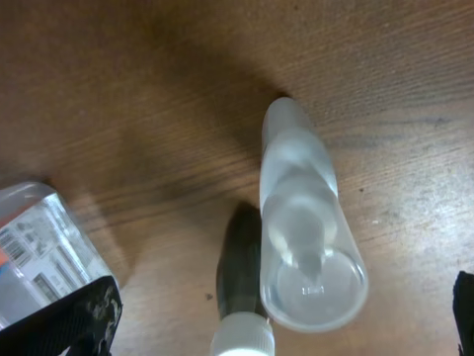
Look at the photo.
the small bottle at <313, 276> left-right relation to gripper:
right
